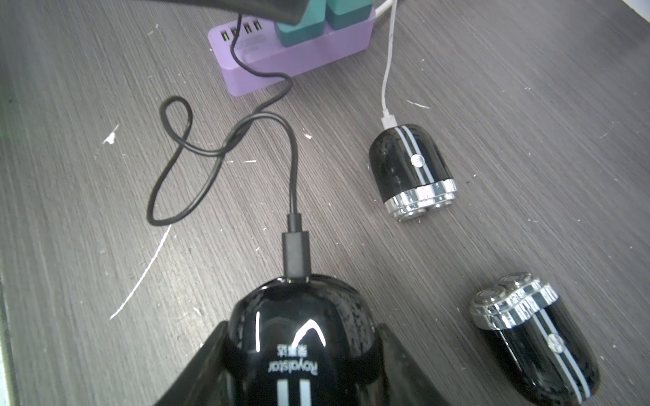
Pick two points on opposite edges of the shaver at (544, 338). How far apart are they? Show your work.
Actual size ≈ 5.5 cm
Opposite edges: (500, 366), (573, 320)
Apparent size = √((573 − 500)² + (366 − 320)²) = 86 px
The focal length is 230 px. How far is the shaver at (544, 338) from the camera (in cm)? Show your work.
Distance from the camera = focal length × actual size / apparent size = 230 × 5.5 / 86 = 14.7 cm
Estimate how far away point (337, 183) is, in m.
0.200
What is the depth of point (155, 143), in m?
0.205
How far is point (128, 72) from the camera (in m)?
0.227
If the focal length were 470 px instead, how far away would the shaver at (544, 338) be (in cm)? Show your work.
Distance from the camera = focal length × actual size / apparent size = 470 × 5.5 / 86 = 30.1 cm
